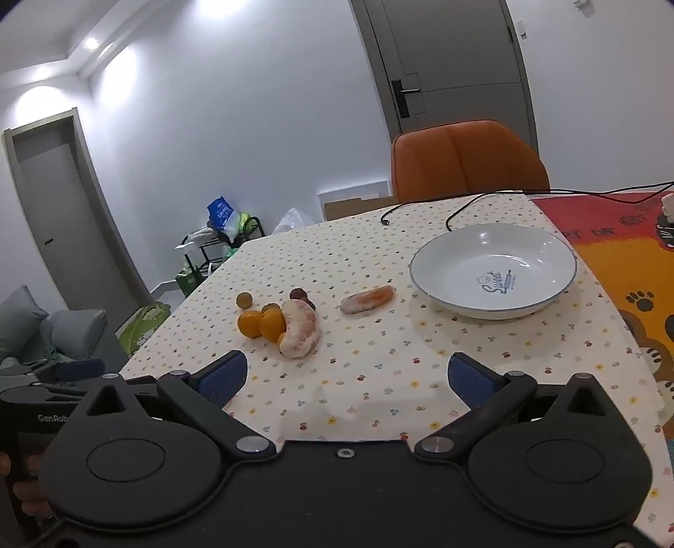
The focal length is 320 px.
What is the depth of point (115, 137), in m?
1.97
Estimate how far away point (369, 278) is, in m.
0.46
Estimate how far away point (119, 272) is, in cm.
239.2
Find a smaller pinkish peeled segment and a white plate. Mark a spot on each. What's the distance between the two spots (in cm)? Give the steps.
Smaller pinkish peeled segment: at (370, 299), depth ≈ 38.9 cm
White plate: at (497, 271), depth ≈ 38.0 cm
Gap across the image ≈ 17.1 cm
Depth gap = 38.9 - 38.0 = 0.9 cm
Total distance = √(gap across the image² + depth gap²) = √(17.1² + 0.9²) = 17.1 cm
